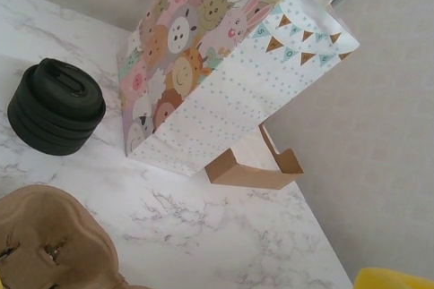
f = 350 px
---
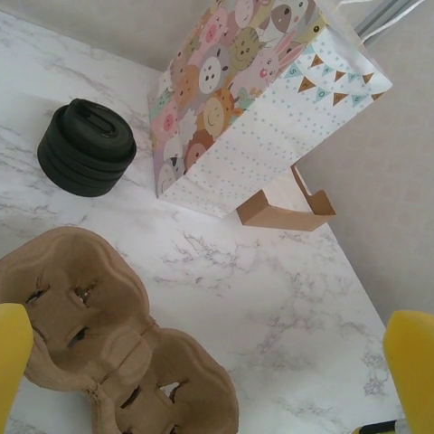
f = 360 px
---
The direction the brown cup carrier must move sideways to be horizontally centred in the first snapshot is right.
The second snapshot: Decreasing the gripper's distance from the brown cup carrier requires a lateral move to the left.
